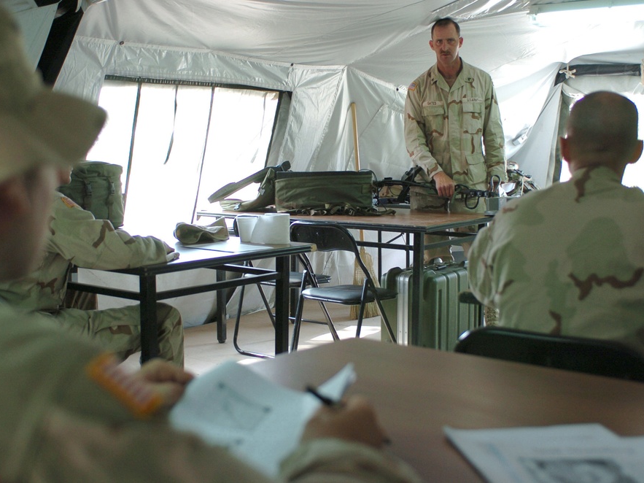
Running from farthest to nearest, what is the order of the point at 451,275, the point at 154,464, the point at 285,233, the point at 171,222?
the point at 171,222
the point at 451,275
the point at 285,233
the point at 154,464

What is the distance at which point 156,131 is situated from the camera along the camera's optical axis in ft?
16.7

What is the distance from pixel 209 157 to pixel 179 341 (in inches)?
112

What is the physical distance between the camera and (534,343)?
54.4 inches

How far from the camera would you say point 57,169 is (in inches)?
28.4

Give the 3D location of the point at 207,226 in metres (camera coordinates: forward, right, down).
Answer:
(3.43, -0.57, -0.07)

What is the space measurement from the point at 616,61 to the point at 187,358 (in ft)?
24.1

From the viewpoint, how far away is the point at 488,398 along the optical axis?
1.06 m

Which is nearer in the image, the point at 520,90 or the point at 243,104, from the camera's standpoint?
the point at 243,104

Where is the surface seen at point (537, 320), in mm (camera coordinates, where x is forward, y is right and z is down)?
(1638, 506, 186)

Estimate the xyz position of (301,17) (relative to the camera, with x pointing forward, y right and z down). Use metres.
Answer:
(5.17, -0.15, -1.67)

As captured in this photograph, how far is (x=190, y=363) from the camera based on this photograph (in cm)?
437

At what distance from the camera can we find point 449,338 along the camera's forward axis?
3889 millimetres

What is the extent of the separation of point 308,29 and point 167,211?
1810mm

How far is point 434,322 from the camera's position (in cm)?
376

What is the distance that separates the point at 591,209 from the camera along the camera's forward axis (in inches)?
65.3

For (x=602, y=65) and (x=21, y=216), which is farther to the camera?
(x=602, y=65)

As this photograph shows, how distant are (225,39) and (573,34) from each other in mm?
4386

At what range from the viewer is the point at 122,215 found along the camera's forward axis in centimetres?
324

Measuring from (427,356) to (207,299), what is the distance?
4474 millimetres

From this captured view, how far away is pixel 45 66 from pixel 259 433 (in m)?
3.13

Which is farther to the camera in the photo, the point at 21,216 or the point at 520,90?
the point at 520,90

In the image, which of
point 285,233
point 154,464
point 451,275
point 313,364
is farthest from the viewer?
point 451,275
